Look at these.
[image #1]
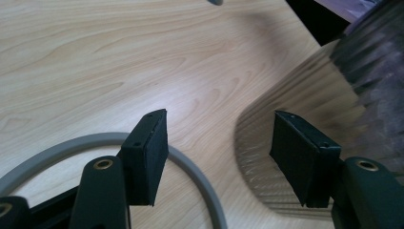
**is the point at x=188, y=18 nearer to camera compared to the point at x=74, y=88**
Nope.

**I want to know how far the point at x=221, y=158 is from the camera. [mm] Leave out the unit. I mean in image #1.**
255

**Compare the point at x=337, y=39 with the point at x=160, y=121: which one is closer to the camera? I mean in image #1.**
point at x=160, y=121

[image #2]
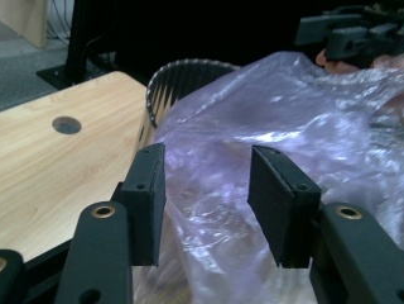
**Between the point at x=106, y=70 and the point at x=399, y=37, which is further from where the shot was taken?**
point at x=106, y=70

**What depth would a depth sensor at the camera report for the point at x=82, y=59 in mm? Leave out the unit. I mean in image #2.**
1556

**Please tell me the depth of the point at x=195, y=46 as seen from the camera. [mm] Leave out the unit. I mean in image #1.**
311

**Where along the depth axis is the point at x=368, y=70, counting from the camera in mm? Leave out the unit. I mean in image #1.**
149

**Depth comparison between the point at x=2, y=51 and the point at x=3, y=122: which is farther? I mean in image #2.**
point at x=2, y=51

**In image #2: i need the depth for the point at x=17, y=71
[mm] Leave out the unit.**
1507

